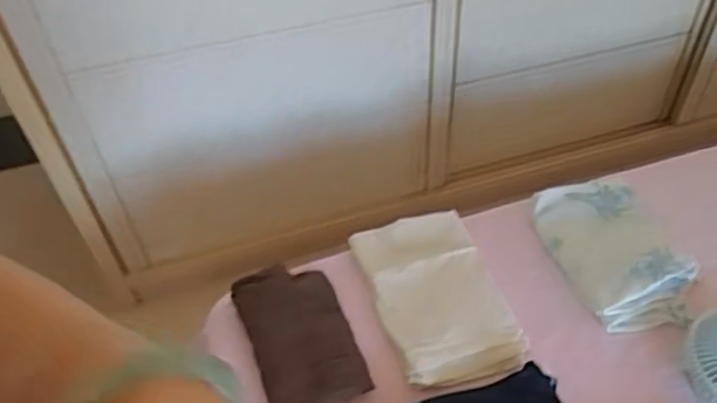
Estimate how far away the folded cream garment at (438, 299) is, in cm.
107.1
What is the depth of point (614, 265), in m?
1.095
